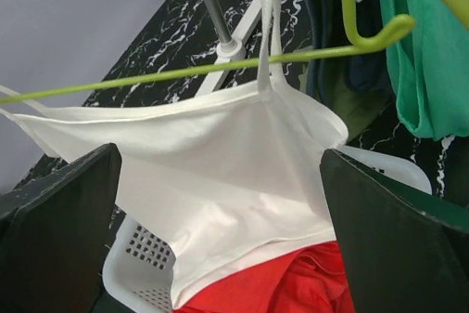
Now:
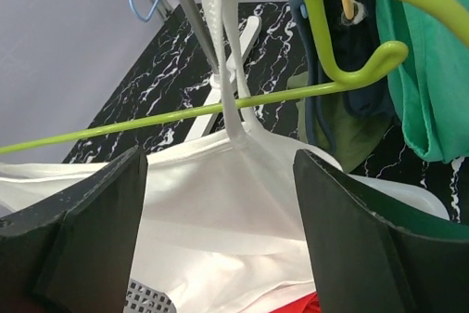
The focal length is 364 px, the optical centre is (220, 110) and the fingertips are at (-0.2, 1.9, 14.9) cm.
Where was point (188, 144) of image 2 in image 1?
[209, 96]
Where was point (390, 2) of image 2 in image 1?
out of view
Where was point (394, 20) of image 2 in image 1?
[395, 1]
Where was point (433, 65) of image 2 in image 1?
[429, 45]
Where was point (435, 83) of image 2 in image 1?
[430, 62]
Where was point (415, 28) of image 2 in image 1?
[414, 9]
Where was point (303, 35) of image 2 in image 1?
[311, 10]
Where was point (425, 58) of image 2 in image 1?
[422, 38]
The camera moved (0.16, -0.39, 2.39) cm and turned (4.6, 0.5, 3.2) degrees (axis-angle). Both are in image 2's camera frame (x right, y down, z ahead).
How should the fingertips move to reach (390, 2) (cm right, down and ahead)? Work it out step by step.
Match in image 1: out of view, so can't triangulate
Estimated depth ~ 27.5 cm
Right of the camera ~ 13.0 cm
Down from the camera ~ -8.3 cm
From the fingertips = (right, down, depth) - fingertips = (13.0, -8.3, 27.5) - (-0.2, 1.9, 14.9) = (13.2, -10.2, 12.6) cm
Would the fingertips close on that exact spot? no
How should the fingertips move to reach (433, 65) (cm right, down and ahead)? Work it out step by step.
Match in image 1: (429, 45)
Lens distortion: small
With the camera's turn undone = (429, 45) rotated by (-4.6, -0.5, -3.2) degrees = (419, 64)
Disparity in x = 419 - 433 = -14 px
Pixels from centre = 419 - 220 = 199 px
Depth = (focal length * move right - pixels from centre * move ahead) / disparity = (364 * 0.16 - 199 * 2.39) / (-14) = (58.24 - 475.61) / (-14) = -417.37 / (-14) = 29.8 cm
Right of the camera ~ 17.6 cm
Down from the camera ~ -3.8 cm
From the fingertips = (right, down, depth) - fingertips = (17.6, -3.8, 29.8) - (-0.2, 1.9, 14.9) = (17.8, -5.7, 14.9) cm
Would the fingertips close on that exact spot? no
